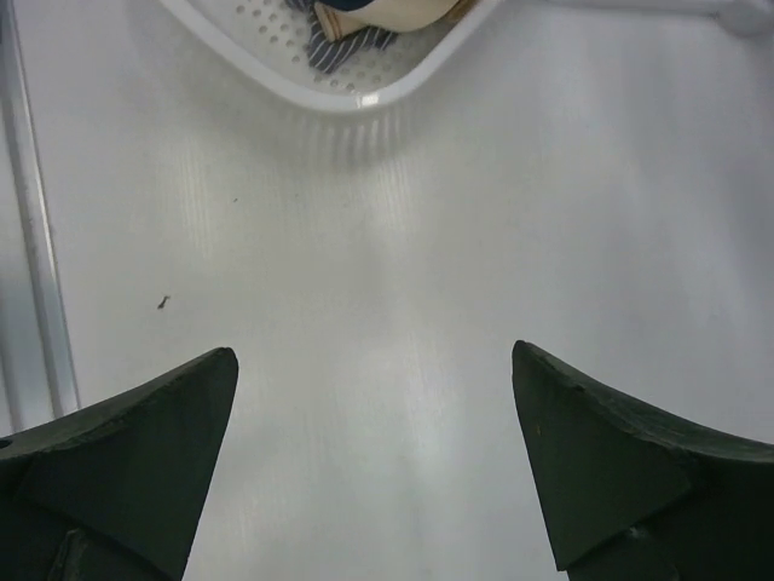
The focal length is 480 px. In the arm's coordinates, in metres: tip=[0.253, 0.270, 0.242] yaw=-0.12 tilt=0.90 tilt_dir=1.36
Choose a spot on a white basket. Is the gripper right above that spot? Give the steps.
White basket: pixel (259, 35)
Going straight down, the gripper lands at: (352, 324)
Offset right in the picture: about -0.067 m
Offset up in the picture: about 0.213 m
Picture right, in the arm's axes = (cos(yaw), sin(yaw)) = (cos(-0.12), sin(-0.12)) = (0.993, -0.120)
Picture up, in the arm's axes = (-sin(yaw), cos(yaw)) = (0.120, 0.993)
Move = offset right * picture right + offset up * picture up = -0.067 * (0.993, -0.120) + 0.213 * (0.120, 0.993) = (-0.041, 0.220) m
Target = tip + move = (0.253, 0.270) + (-0.041, 0.220) = (0.212, 0.490) m
Distance to move = sqrt((-0.041)^2 + 0.220^2) = 0.224 m
Lined up (within 0.02 m)? 0.224 >= 0.02, so no
